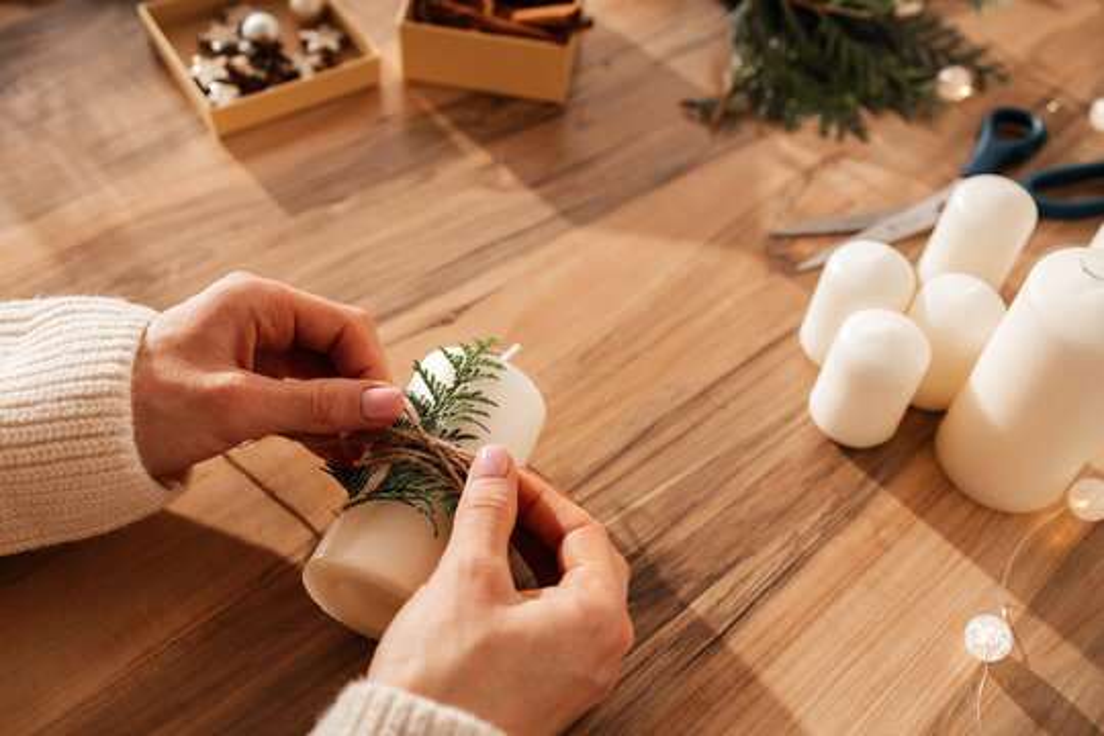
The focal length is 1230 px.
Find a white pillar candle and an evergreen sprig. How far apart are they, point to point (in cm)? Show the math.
White pillar candle: pixel (403, 534), depth ≈ 44.7 cm
Evergreen sprig: pixel (438, 422), depth ≈ 47.4 cm
Difference in the image plane ≈ 4.1 cm
Depth difference = 47.4 − 44.7 = 2.7 cm
Total distance = √(difference in the image plane² + depth difference²) = √(4.1² + 2.7²) = 4.9 cm
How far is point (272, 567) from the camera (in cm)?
50.2
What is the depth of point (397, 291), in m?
0.603
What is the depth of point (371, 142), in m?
0.670
